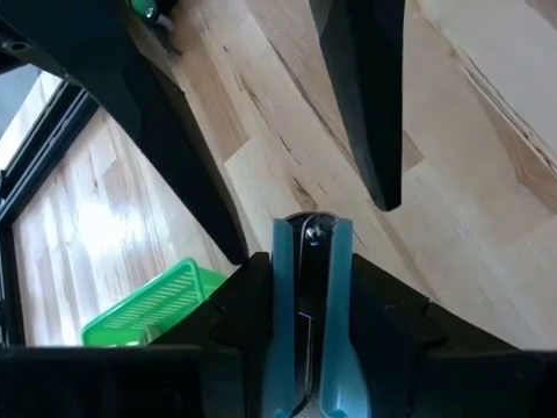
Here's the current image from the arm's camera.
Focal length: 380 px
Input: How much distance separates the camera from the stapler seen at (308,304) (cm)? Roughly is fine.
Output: Approximately 10 centimetres.
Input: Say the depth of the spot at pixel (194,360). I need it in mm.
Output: Approximately 36 millimetres.
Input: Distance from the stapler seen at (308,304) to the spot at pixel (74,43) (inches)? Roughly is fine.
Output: Approximately 3 inches.
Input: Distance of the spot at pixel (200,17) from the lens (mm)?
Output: Approximately 379 millimetres.
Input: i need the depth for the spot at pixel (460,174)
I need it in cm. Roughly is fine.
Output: Approximately 21 centimetres.
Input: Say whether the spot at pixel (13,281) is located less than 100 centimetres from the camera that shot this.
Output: Yes.
